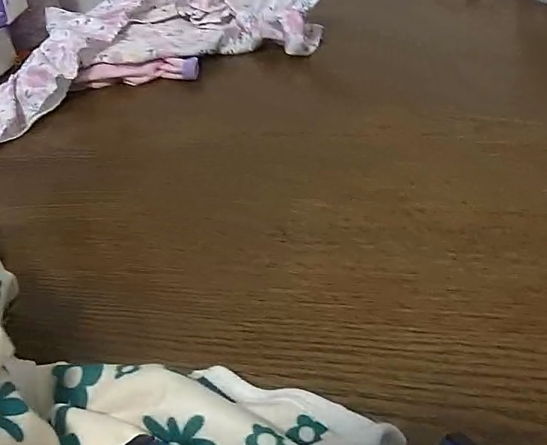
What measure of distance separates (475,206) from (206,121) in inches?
8.36

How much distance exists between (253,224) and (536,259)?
0.494 ft

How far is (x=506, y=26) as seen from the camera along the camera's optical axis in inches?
18.80

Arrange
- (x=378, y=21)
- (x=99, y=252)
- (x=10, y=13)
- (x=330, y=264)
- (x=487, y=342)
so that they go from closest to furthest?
(x=487, y=342) → (x=330, y=264) → (x=99, y=252) → (x=378, y=21) → (x=10, y=13)

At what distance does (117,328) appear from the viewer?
0.269 m

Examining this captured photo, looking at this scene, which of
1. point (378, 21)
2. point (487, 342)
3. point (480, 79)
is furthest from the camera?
point (378, 21)

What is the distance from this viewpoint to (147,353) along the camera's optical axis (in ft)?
0.831

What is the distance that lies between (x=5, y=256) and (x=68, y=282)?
70 millimetres

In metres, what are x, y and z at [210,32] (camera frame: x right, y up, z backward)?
(-0.060, 0.182, -0.514)

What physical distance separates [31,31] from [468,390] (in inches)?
27.70

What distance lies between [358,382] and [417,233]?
0.308 ft

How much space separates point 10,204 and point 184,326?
211 mm

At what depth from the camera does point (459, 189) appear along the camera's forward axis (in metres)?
0.301

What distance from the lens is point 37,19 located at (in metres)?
0.688

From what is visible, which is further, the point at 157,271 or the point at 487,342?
the point at 157,271

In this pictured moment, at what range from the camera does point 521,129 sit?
1.114 ft

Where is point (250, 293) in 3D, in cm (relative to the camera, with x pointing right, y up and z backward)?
(-1.1, -3.4, -27.0)

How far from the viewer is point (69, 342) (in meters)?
0.268

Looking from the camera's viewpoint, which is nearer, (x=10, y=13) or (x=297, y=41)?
(x=297, y=41)

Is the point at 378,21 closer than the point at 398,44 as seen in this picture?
No

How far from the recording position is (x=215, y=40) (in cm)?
50.0

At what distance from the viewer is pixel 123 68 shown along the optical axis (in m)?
0.501

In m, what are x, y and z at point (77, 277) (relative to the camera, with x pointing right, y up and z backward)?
(-0.111, -0.029, -0.306)
